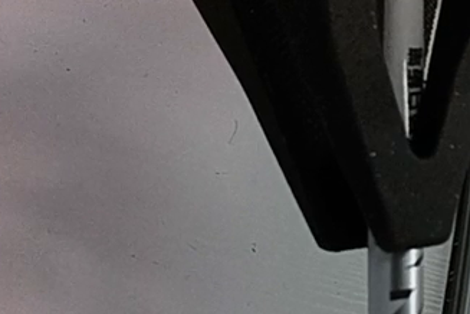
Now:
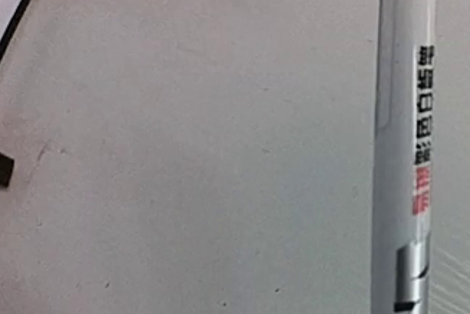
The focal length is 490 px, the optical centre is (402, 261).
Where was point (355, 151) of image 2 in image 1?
[226, 294]
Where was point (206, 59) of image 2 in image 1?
[75, 237]
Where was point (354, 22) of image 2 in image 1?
[200, 154]
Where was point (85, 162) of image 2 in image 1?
out of view
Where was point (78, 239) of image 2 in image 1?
out of view
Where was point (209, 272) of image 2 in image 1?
out of view
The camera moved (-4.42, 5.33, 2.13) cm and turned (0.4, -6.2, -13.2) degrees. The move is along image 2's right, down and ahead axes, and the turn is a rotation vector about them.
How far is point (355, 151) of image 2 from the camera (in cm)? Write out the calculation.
Match in image 1: (226, 294)
Lens distortion: too large to triangulate
Estimated depth ≈ 23.1 cm
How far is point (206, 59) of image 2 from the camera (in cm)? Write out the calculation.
Match in image 1: (75, 237)
Lens distortion: too large to triangulate
Estimated depth ≈ 21.9 cm
